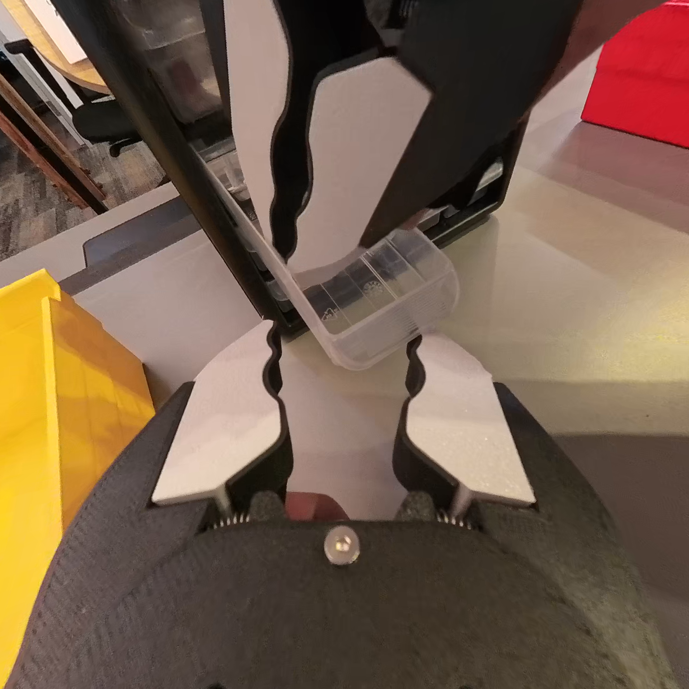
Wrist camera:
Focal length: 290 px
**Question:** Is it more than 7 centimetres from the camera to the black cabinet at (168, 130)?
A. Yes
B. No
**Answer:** A

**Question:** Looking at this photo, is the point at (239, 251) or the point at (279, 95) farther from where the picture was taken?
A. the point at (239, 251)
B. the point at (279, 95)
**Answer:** A

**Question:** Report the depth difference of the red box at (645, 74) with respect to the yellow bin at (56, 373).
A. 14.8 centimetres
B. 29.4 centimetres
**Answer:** A

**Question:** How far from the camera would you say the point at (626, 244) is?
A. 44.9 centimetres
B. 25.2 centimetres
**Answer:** B

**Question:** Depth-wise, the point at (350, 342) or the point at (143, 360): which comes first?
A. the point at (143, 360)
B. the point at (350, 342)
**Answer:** B

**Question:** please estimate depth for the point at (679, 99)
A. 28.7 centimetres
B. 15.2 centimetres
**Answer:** A

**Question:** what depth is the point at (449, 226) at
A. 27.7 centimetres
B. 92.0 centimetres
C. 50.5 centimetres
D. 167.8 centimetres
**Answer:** A

